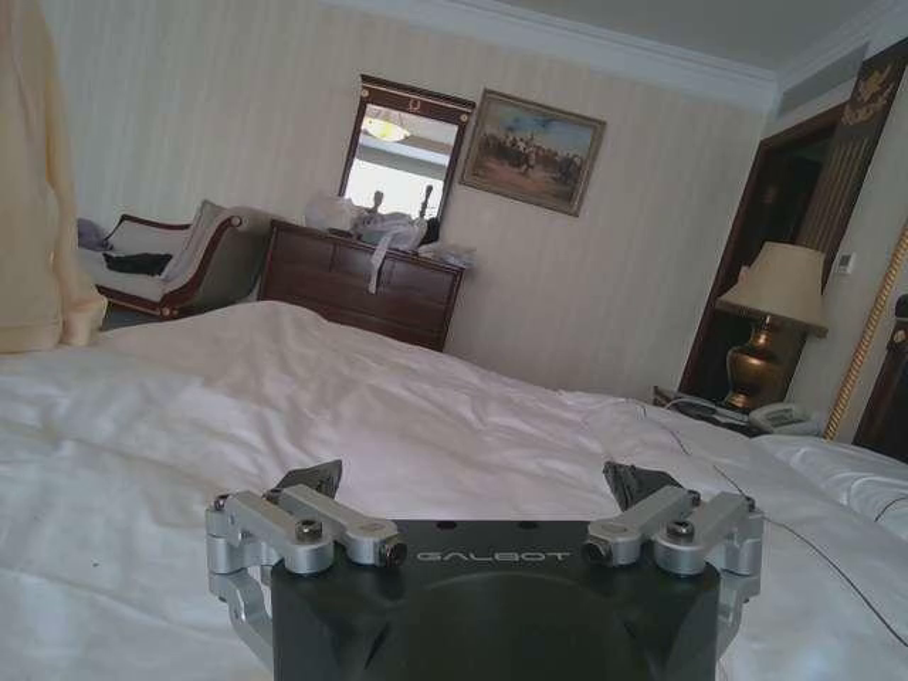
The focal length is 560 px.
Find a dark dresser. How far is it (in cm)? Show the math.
Location: (362, 290)
Endpoints: (267, 257), (453, 310)
Size in the image = sqrt((453 - 267)^2 + (310 - 257)^2) = 193 px
Actual size ≈ 114.7 cm
Distance = focal length * actual size / size in the image = 560 * 114.7 / 193 = 332.8 cm
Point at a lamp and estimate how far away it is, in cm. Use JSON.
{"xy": [771, 318], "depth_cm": 228.1}
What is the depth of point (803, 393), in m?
2.354
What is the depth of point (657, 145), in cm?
351.4
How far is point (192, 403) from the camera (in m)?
0.816
